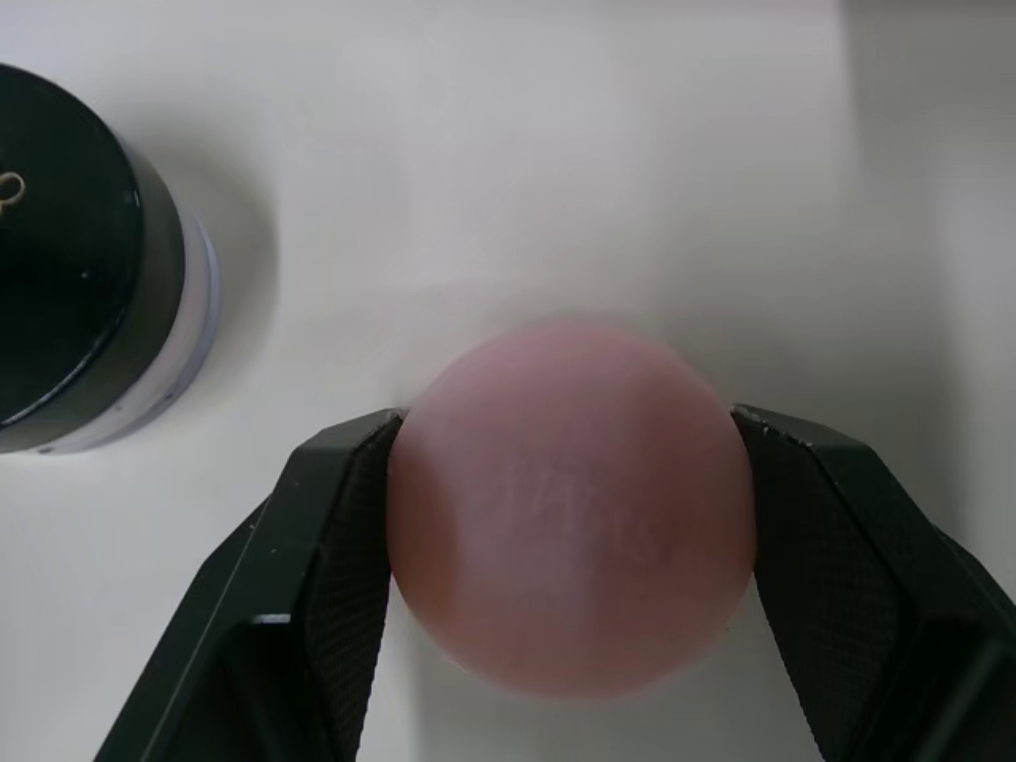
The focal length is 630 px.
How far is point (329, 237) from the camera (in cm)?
11.0
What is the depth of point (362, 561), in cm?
7.1
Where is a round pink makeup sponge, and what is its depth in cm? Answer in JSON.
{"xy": [573, 516], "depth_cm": 7.5}
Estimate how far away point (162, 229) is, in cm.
8.7
